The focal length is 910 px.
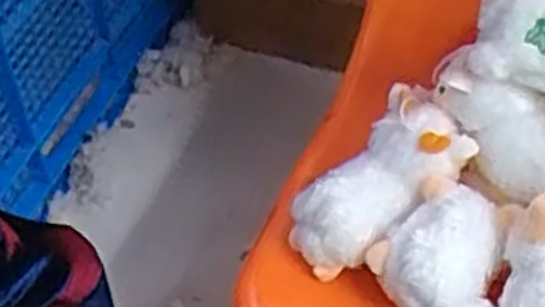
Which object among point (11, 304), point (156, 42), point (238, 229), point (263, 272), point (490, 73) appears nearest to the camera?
point (11, 304)

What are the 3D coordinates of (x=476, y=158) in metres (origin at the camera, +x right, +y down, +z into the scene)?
(0.126, 0.003, 0.564)

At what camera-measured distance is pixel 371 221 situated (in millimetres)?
544

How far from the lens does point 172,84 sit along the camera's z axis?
1.112 metres

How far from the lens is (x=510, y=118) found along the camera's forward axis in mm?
541

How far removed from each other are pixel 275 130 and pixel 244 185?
0.240 feet

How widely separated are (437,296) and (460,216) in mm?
51

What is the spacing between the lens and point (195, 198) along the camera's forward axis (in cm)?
102.8

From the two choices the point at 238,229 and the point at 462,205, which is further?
the point at 238,229

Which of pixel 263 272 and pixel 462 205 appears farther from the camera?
pixel 263 272

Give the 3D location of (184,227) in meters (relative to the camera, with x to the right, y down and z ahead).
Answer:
(-0.098, 0.082, 1.004)

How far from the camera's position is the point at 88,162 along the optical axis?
1019 mm

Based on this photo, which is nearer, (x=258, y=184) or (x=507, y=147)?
(x=507, y=147)

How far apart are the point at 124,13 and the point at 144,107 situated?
0.377ft

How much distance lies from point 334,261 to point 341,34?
1.712 ft

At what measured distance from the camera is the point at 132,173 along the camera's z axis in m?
1.046

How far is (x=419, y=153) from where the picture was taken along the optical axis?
0.550 meters

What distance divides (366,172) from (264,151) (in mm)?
479

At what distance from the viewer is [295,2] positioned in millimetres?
1056

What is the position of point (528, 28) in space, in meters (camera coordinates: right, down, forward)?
(0.142, -0.069, 0.509)

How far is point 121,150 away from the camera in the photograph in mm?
1064

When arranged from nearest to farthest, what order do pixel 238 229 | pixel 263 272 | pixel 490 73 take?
pixel 490 73 < pixel 263 272 < pixel 238 229

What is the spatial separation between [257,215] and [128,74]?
0.251 m
